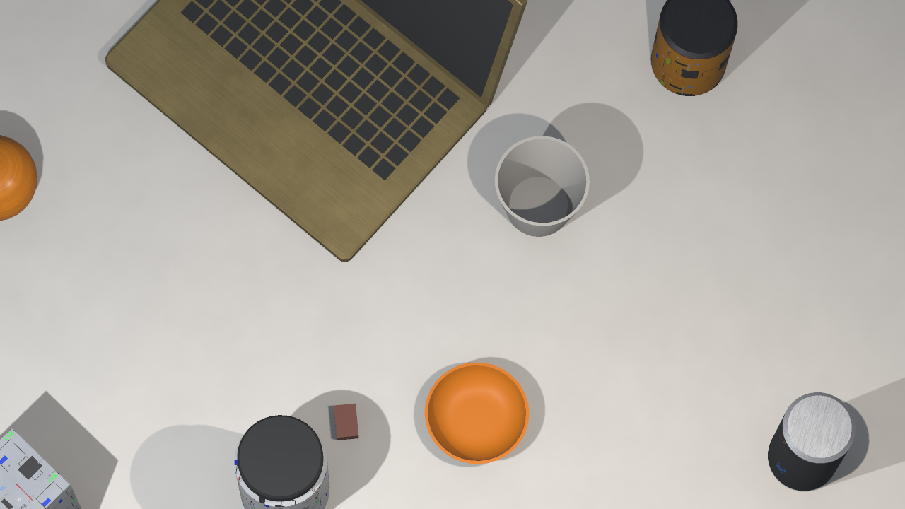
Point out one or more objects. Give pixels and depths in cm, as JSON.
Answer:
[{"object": "bowl", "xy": [476, 413], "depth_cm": 288.1}, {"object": "can", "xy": [811, 441], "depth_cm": 275.8}]

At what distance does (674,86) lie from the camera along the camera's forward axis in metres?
2.962

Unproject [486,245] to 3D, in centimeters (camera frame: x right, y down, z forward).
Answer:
(3.2, -0.8, 293.4)

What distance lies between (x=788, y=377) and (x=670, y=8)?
0.367 m

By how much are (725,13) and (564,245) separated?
269 millimetres

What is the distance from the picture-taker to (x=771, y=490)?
9.411 feet

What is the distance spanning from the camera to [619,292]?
2923 mm

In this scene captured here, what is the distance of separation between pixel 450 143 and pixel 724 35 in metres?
0.285

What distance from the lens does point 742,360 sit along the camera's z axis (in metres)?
2.905

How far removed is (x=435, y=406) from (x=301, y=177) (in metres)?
0.261

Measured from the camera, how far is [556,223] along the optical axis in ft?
9.387

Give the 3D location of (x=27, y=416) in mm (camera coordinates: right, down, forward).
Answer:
(-399, 152, 2876)

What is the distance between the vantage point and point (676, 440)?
288.1 centimetres

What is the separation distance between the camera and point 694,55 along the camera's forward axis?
287.9 centimetres

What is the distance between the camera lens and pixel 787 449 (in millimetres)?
2768
